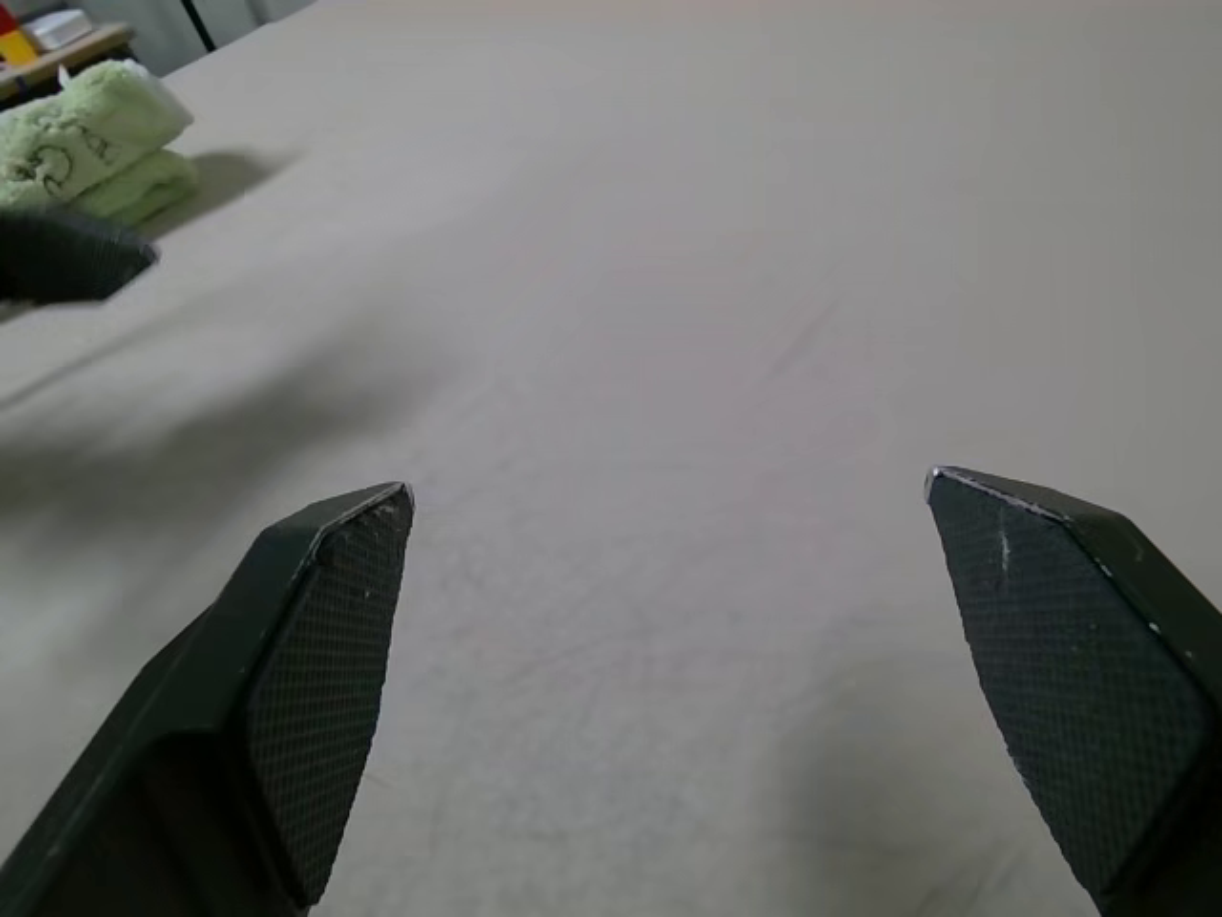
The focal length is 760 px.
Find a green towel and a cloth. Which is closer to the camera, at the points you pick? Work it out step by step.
Green towel: pixel (65, 142), depth ~ 35.9 cm
Cloth: pixel (163, 176), depth ~ 40.5 cm
Comparison: 35.9 < 40.5
Answer: green towel
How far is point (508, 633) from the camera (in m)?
0.169
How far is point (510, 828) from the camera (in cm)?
13.9
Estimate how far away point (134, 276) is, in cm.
21.2
